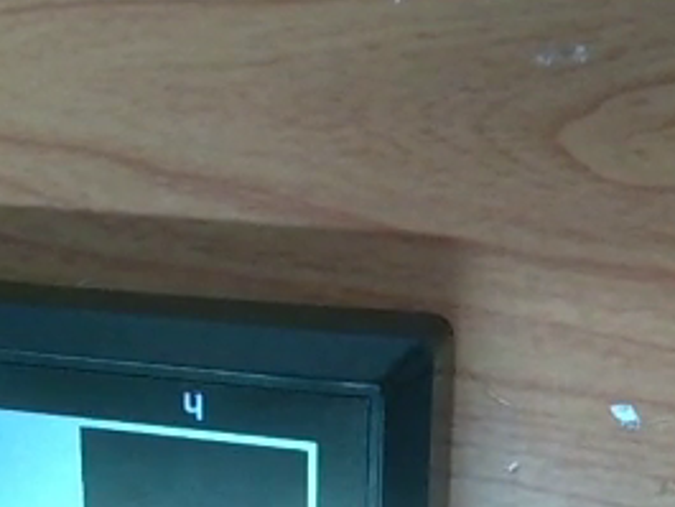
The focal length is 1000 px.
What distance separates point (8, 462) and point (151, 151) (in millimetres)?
47

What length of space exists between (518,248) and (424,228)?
0.042 feet

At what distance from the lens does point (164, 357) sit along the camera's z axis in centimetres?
13.0

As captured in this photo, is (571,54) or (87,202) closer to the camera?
(571,54)

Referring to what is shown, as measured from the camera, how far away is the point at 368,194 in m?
0.136

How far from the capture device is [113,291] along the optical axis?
0.147m

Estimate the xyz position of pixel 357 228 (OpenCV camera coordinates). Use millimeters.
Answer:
(3, -3, 137)

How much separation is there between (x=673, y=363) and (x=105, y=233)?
0.082m

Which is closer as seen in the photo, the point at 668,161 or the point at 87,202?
the point at 668,161

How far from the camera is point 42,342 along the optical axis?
0.135 meters

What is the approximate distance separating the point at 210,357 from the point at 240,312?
0.035ft

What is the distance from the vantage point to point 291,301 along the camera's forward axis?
14.2cm

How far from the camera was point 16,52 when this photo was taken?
14.8cm

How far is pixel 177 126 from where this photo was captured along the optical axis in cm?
14.2

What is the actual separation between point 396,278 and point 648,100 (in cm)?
4.0

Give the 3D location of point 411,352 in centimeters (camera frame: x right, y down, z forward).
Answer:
(0.9, 1.2, 12.3)

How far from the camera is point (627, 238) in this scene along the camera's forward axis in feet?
0.416

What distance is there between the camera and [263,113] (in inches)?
5.45

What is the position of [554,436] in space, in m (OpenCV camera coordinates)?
(0.030, 0.025, 0.134)

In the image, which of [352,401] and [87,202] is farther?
[87,202]
